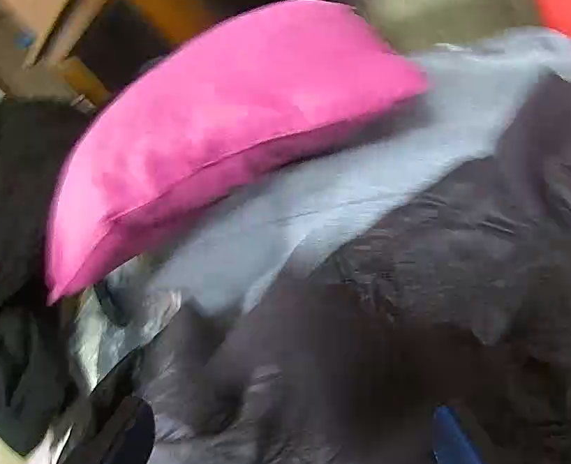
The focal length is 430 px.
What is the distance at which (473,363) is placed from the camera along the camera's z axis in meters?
0.195

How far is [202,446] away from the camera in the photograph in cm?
24.5

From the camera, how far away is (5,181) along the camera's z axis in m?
0.497

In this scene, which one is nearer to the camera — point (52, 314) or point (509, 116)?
point (509, 116)

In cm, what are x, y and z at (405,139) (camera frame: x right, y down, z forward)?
(9.6, -7.6, 33.2)

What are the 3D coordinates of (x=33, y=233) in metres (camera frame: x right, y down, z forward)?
(-0.313, -0.005, 0.472)

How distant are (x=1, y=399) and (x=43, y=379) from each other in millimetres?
65

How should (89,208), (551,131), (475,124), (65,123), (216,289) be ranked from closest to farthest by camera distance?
(551,131)
(475,124)
(89,208)
(216,289)
(65,123)

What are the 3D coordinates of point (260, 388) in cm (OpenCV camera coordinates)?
(-1.6, 10.1, 26.4)

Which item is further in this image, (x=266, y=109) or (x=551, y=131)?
(x=266, y=109)

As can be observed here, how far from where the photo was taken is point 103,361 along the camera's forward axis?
0.502m

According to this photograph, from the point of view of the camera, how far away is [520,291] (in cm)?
20.0

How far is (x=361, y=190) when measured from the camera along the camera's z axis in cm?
34.3

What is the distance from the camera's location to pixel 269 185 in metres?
0.403

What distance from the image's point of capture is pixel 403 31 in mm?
707

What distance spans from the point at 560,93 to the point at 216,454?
35.3 cm

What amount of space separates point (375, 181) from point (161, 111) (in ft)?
0.620

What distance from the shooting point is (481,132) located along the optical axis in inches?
11.76

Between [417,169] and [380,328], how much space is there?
0.136m

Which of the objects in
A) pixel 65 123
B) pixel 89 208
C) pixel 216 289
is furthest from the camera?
pixel 65 123

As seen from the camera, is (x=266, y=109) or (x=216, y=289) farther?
(x=216, y=289)

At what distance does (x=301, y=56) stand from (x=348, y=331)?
20.8cm

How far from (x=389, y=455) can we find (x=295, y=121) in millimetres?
228
